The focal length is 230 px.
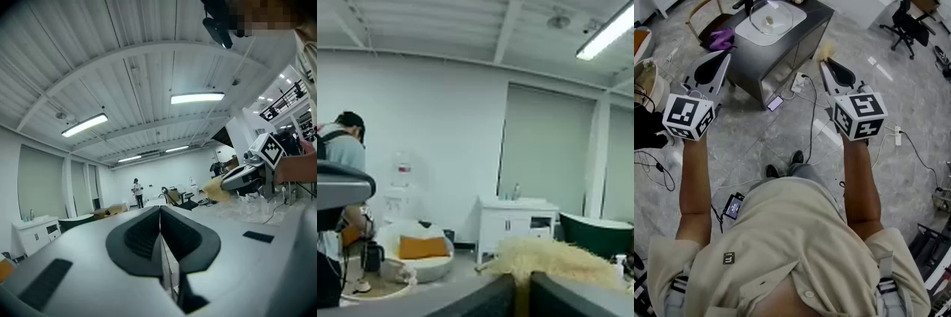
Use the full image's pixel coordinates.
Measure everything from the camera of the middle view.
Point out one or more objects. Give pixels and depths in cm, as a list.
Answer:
- green bathtub (597, 230): 262.0 cm

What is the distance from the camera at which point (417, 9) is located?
7.787 ft

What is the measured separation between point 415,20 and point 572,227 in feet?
10.992

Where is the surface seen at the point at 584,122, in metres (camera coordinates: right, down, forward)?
(1.831, -0.619, 3.520)

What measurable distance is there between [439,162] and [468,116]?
76.5 cm

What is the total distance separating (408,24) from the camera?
2.721m

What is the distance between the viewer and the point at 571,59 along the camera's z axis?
2937 millimetres

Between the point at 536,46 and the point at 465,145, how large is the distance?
1.695 meters

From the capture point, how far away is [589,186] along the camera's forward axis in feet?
11.152

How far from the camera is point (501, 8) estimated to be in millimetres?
2139

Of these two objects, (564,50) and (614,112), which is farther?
(614,112)

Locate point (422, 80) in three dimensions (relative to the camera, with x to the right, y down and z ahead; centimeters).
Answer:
(-80.3, -112.4, 329.5)

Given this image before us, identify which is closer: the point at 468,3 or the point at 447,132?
the point at 468,3

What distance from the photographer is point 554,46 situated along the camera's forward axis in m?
2.679

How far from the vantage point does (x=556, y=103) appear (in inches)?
137.67

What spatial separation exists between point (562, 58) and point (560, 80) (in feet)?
1.587

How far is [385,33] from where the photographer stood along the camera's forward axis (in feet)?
9.779

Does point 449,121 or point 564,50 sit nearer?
point 564,50
